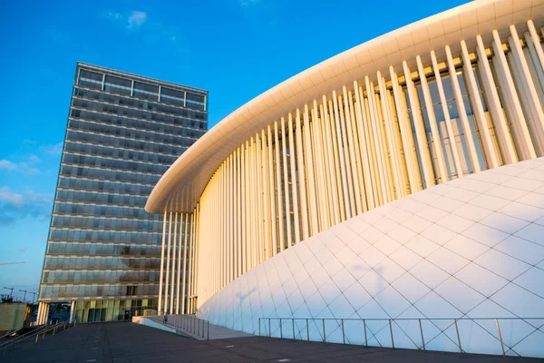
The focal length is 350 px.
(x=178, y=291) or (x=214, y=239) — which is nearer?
(x=214, y=239)

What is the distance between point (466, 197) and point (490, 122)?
9276 mm

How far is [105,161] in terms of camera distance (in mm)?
66312

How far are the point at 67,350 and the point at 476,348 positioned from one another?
1521 centimetres

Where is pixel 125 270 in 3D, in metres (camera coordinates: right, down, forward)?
(-26.16, 15.96, 61.94)

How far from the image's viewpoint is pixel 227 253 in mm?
29859

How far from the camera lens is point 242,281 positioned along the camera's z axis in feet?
77.1

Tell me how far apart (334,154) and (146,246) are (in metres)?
52.1

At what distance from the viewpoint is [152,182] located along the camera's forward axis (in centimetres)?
6825

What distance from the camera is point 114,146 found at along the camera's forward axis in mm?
67688

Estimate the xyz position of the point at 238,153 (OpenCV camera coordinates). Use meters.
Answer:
(-2.92, -2.37, 29.77)

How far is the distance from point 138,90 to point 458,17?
6946cm

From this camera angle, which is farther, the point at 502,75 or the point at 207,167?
the point at 207,167

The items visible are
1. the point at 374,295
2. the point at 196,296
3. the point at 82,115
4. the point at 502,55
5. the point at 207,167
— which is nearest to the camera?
the point at 374,295

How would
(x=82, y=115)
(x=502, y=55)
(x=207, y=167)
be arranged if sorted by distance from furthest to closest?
(x=82, y=115), (x=207, y=167), (x=502, y=55)

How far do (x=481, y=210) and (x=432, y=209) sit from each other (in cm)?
204

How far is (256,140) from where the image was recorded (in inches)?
1079

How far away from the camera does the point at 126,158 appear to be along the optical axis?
6788 centimetres

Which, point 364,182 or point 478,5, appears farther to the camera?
point 364,182

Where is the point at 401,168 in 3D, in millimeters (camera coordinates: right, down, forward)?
(7617, -775, 20438)

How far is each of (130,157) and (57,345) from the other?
5483cm

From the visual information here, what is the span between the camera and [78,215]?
6175 cm

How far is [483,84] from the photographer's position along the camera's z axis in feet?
67.0
